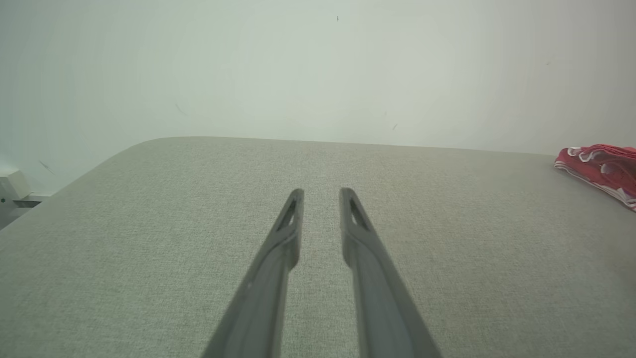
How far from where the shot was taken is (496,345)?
0.625 feet

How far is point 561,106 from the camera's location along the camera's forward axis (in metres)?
0.663

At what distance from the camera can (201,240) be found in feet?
0.836

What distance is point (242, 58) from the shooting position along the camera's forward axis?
58.9cm

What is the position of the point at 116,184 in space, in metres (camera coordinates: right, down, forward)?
(-0.298, -0.006, 0.343)

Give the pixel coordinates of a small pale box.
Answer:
(13,186)

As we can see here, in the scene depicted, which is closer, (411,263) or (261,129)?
(411,263)

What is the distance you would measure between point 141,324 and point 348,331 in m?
0.168

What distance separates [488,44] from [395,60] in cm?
23.6

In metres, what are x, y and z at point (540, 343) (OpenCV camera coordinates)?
(0.191, 0.134, 0.193)

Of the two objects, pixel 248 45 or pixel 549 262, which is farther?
pixel 248 45

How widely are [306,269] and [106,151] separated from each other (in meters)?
0.800

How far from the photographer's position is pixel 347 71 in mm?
610

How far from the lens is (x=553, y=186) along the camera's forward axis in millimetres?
400

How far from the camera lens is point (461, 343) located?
19.1cm

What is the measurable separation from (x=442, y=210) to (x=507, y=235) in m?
0.078

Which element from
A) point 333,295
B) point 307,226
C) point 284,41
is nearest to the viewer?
point 333,295

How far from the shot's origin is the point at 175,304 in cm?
20.1
